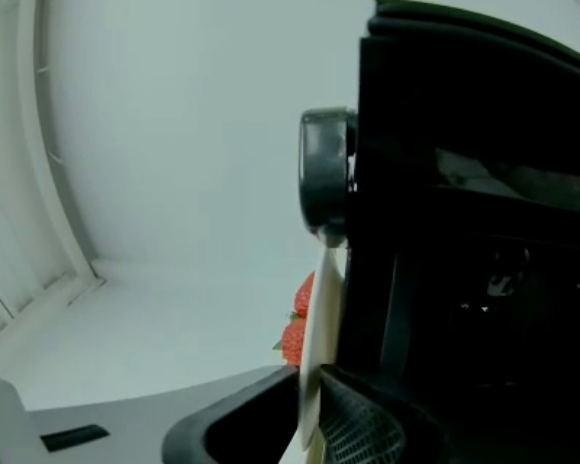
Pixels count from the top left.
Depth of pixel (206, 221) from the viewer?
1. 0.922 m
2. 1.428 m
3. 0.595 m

1.

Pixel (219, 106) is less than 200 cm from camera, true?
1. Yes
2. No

1.

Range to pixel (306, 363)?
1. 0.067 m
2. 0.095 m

2.

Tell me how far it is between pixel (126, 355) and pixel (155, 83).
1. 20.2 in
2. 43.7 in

2.

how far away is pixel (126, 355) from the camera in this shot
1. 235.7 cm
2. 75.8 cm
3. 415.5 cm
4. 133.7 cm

2.

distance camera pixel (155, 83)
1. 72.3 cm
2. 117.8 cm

1.

